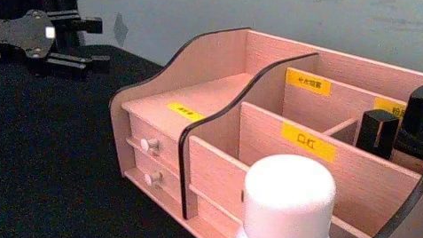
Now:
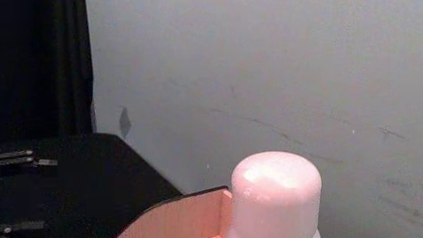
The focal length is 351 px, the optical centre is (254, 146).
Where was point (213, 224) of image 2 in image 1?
[241, 61]
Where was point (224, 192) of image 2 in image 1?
[249, 31]
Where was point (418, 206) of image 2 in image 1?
[405, 15]
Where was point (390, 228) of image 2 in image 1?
[383, 42]
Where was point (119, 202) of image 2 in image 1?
hidden
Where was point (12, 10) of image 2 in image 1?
out of view
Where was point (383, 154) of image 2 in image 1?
out of view
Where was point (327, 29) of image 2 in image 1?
out of view
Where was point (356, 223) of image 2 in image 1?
[356, 47]
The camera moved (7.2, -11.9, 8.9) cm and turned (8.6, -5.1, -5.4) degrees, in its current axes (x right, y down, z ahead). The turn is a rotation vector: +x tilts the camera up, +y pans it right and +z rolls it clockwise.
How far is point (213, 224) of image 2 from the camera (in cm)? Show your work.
Match in image 1: (241, 61)
Lens distortion: small
With the camera's turn undone = (241, 61) rotated by (-8.6, 5.1, 5.4) degrees = (278, 116)
Disparity in y = 116 - 224 = -108 px
Pixels from centre = 116 - 146 = -30 px
Depth = (focal length · move down - pixels from centre · move ahead) / disparity = (351 · (-11.9) - (-30) · 8.9) / (-108) = (-4176.9 - (-267)) / (-108) = -3909.9 / (-108) = 36.2 cm
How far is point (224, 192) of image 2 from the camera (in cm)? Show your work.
Match in image 1: (249, 31)
Lens distortion: small
With the camera's turn undone = (249, 31) rotated by (-8.6, 5.1, 5.4) degrees = (288, 88)
Disparity in y = 88 - 192 = -104 px
Pixels from centre = 88 - 146 = -58 px
Depth = (focal length · move down - pixels from centre · move ahead) / disparity = (351 · (-11.9) - (-58) · 8.9) / (-104) = (-4176.9 - (-516.2)) / (-104) = -3660.7 / (-104) = 35.2 cm
